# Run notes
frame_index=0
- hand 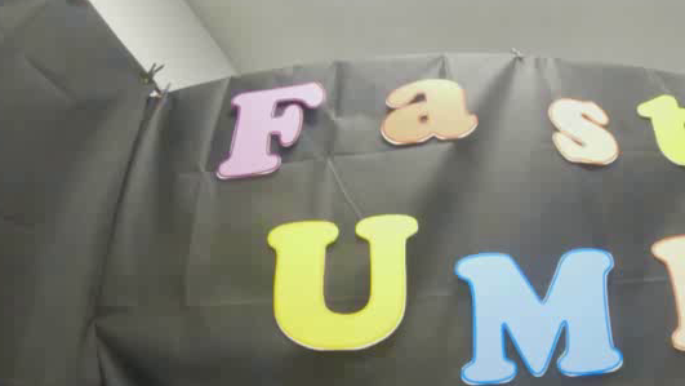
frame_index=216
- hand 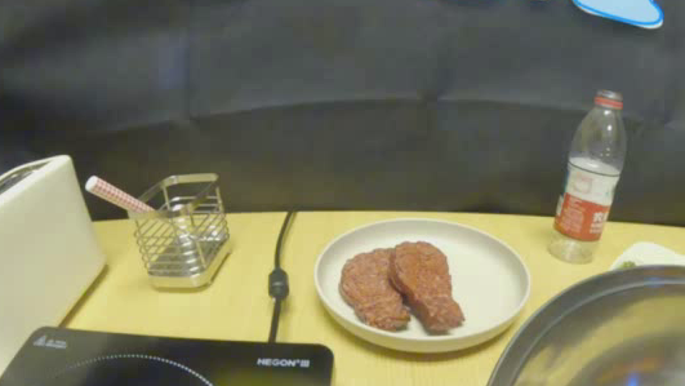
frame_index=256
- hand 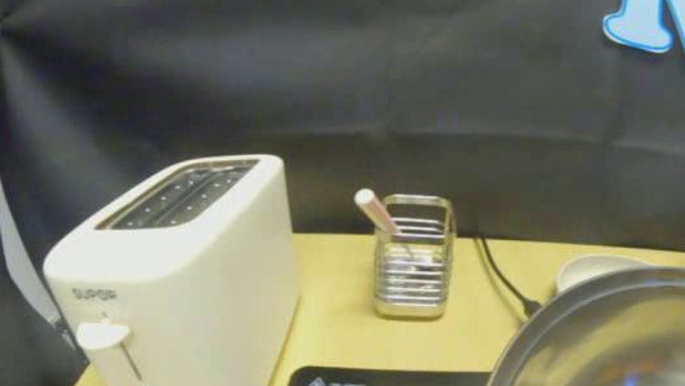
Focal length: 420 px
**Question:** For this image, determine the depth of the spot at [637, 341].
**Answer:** The depth of the spot at [637, 341] is 0.6 ft.

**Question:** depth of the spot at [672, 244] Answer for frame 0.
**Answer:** The distance from the camera to the spot at [672, 244] comes out to 2.6 ft.

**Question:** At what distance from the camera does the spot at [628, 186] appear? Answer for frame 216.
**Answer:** Seen from the camera, the spot at [628, 186] lies at a depth of 1.7 ft.

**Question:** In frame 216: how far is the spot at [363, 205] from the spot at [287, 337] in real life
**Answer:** The actual distance between the spot at [287, 337] and the spot at [363, 205] is close to 1.0 ft.

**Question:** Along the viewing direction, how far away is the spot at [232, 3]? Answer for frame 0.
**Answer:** Relative to the camera, the spot at [232, 3] sits at a depth of 8.2 ft.

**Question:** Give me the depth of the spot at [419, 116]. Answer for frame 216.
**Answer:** The spot at [419, 116] has a depth from the camera of 1.8 ft.

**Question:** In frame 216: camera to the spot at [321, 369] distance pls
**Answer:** Looking through the camera, the spot at [321, 369] is about 0.8 ft away.

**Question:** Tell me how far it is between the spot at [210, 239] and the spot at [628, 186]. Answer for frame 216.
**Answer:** Going straight from the spot at [210, 239] to the spot at [628, 186] covers 2.0 ft.

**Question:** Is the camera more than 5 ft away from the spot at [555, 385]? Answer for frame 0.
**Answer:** no

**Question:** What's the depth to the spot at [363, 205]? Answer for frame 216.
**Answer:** From where the picture was taken, the spot at [363, 205] is about 2.0 ft away.

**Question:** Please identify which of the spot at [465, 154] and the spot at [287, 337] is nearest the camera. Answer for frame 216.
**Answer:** Checking the spot at [465, 154] against the spot at [287, 337], the one with less depth is the spot at [287, 337].

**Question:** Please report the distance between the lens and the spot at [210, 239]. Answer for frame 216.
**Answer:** The spot at [210, 239] has a depth from the camera of 1.5 ft.

